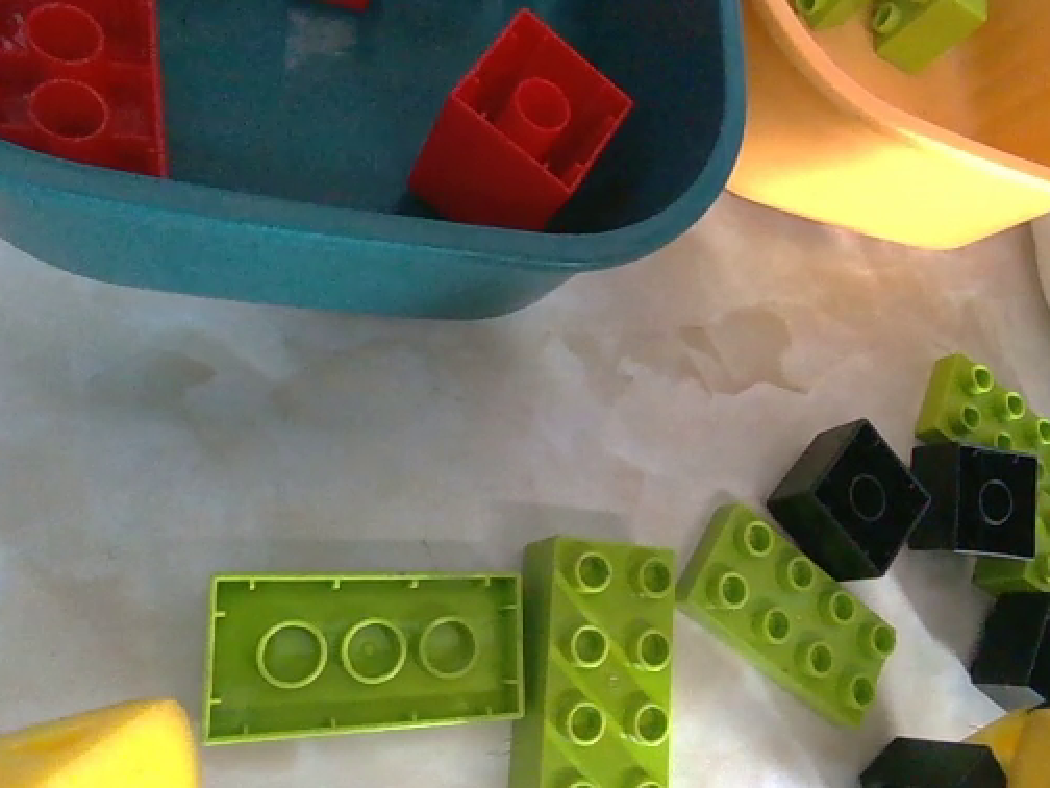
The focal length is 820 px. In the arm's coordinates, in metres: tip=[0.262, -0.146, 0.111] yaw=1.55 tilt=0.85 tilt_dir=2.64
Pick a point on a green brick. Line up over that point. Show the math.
Green brick: pixel (311, 655)
Where the gripper would land: (404, 714)
Offset right in the image ≈ -0.020 m
Offset up in the image ≈ 0.011 m
Image right, in the arm's axes = (cos(yaw), sin(yaw)) = (cos(1.55), sin(1.55)) = (0.021, 1.000)
Image up, in the arm's axes = (-sin(yaw), cos(yaw)) = (-1.000, 0.021)
Move = offset right × image right + offset up × image up = -0.020 × (0.021, 1.000) + 0.011 × (-1.000, 0.021) = (-0.011, -0.020) m
New position = tip + move = (0.262, -0.146) + (-0.011, -0.020) = (0.251, -0.166) m
Distance to move = √((-0.011)² + (-0.020)²) = 0.023 m
Lined up to begin with (within 0.02 m)? 0.023 ≥ 0.02, so no
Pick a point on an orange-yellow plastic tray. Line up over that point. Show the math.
Orange-yellow plastic tray: pixel (1042, 117)
Where the gripper would land: (404, 714)
Offset right in the image ≈ 0.200 m
Offset up in the image ≈ 0.194 m
Image right, in the arm's axes = (cos(yaw), sin(yaw)) = (cos(1.55), sin(1.55)) = (0.021, 1.000)
Image up, in the arm's axes = (-sin(yaw), cos(yaw)) = (-1.000, 0.021)
Move = offset right × image right + offset up × image up = 0.200 × (0.021, 1.000) + 0.194 × (-1.000, 0.021) = (-0.190, 0.204) m
New position = tip + move = (0.262, -0.146) + (-0.190, 0.204) = (0.072, 0.058) m
Distance to move = √((-0.190)² + 0.204²) = 0.279 m
Lined up to begin with (within 0.02 m)? 0.279 ≥ 0.02, so no
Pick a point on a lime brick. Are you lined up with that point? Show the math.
Lime brick: pixel (590, 770)
Where the gripper would land: (404, 714)
Offset right in the image ≈ 0.038 m
Offset up in the image ≈ -0.012 m
Image right, in the arm's axes = (cos(yaw), sin(yaw)) = (cos(1.55), sin(1.55)) = (0.021, 1.000)
Image up, in the arm's axes = (-sin(yaw), cos(yaw)) = (-1.000, 0.021)
Move = offset right × image right + offset up × image up = 0.038 × (0.021, 1.000) + (-0.012) × (-1.000, 0.021) = (0.013, 0.038) m
New position = tip + move = (0.262, -0.146) + (0.013, 0.038) = (0.275, -0.108) m
Distance to move = √(0.013² + 0.038²) = 0.040 m
Lined up (within 0.02 m)? 0.040 ≥ 0.02, so no
